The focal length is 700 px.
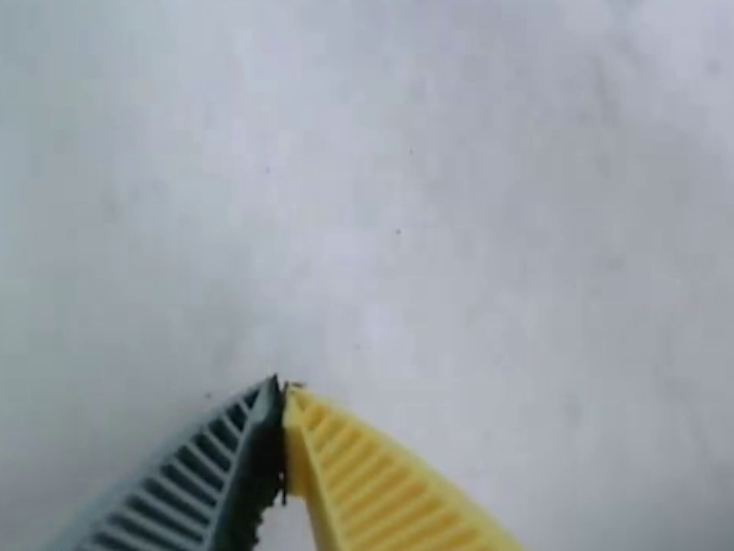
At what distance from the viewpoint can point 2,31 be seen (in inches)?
6.25

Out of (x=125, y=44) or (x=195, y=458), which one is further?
(x=125, y=44)

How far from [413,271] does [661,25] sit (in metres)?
0.080

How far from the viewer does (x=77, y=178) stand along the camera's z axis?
0.152m

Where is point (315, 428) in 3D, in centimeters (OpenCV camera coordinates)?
(-0.8, 2.5, 11.4)

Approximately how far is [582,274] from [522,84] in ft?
0.146

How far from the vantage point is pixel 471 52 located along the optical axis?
16.1cm

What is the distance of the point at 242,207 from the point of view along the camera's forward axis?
0.497 ft

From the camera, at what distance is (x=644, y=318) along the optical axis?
14.9 cm

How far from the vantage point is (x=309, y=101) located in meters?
0.157

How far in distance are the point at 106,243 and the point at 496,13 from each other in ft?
0.332

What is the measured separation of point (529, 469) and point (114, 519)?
3.29 inches

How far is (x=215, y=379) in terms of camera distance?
14.4cm

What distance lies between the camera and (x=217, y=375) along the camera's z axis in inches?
5.66

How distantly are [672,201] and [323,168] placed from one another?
0.245 ft

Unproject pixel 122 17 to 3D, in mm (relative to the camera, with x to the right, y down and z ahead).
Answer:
(-56, -59, 160)

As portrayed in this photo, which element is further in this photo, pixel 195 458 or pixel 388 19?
pixel 388 19

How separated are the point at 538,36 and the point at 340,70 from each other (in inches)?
1.78

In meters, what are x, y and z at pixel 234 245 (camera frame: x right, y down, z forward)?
(-0.028, -0.007, 0.150)

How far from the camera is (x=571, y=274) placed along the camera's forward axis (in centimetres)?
15.0
